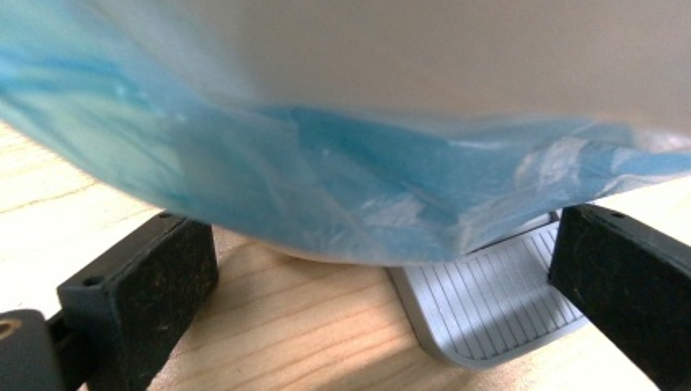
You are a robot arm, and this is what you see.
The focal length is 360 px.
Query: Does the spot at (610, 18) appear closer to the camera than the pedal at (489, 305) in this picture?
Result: no
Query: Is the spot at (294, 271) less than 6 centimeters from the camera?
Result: no
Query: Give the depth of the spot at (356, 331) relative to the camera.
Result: 9.5 centimeters
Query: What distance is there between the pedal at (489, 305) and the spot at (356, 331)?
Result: 3.9 centimeters
